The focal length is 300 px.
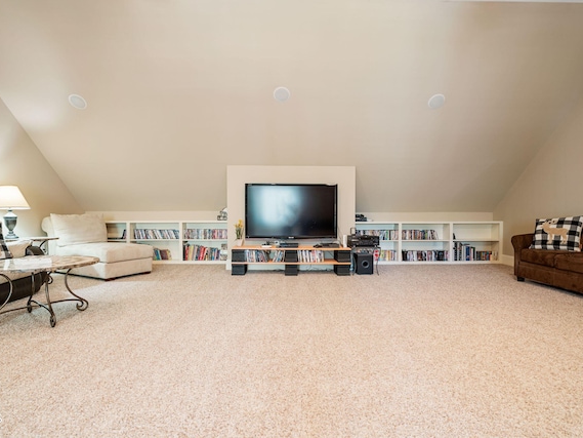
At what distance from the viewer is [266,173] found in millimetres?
4901

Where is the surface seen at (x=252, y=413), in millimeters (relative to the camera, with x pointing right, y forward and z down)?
(-178, 1384, 896)

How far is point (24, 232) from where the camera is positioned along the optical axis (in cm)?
456

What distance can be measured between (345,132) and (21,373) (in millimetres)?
4217

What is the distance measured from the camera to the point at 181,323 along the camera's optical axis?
8.36ft

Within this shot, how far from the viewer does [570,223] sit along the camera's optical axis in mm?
3726

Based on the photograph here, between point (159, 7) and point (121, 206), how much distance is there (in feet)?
12.1

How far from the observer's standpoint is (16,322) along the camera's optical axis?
2588mm

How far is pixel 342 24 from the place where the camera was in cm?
326

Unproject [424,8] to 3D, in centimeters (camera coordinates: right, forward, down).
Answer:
(140, 312, -220)

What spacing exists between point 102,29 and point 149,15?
1.93 feet

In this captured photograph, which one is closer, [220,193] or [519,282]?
[519,282]

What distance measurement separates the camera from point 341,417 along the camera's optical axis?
1.35 m

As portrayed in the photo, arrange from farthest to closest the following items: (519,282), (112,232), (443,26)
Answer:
(112,232), (519,282), (443,26)

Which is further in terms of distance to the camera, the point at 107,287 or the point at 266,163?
the point at 266,163

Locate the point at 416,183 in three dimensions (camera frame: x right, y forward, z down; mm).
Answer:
(2170, 5169, -622)

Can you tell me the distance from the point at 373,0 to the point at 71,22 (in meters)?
3.23

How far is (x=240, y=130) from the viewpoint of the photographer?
14.6ft

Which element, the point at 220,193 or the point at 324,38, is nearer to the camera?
the point at 324,38

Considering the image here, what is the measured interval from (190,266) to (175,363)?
352cm

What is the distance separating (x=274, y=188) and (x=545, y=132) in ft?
13.8

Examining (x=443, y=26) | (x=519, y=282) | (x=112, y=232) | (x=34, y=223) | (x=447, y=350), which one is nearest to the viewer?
(x=447, y=350)

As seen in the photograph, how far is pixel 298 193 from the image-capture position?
4647mm
